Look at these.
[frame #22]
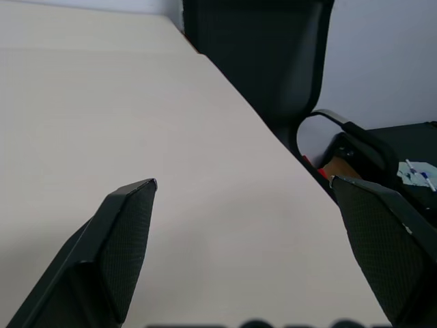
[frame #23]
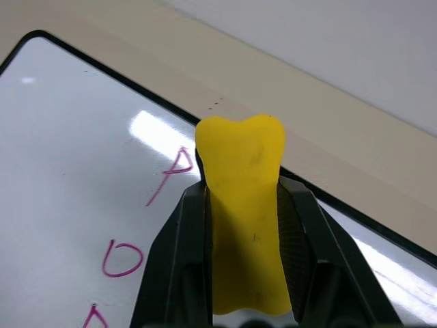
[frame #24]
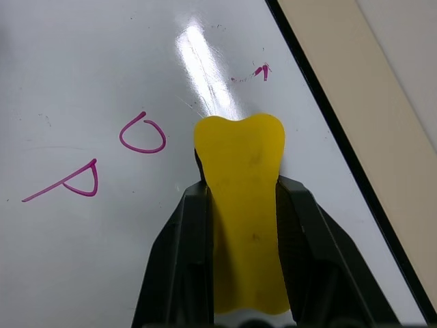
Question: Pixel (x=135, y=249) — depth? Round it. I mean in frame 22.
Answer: 3 inches

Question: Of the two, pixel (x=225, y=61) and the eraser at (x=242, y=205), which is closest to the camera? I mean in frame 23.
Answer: the eraser at (x=242, y=205)

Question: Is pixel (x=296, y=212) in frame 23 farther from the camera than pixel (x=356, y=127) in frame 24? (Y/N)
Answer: N

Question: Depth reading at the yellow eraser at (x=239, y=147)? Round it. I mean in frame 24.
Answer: 4 inches

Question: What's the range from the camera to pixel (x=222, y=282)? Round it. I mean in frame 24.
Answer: 4 inches

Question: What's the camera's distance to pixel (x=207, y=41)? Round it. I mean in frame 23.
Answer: 6 inches

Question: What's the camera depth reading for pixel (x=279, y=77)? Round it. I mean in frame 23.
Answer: 6 inches

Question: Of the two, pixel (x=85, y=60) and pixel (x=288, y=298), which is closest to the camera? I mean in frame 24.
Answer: pixel (x=288, y=298)

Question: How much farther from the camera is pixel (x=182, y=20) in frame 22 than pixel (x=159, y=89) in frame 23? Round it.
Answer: 19 inches

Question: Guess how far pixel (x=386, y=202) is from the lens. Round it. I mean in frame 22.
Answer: 3 inches

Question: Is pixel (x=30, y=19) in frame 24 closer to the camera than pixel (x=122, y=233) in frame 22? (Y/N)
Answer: N

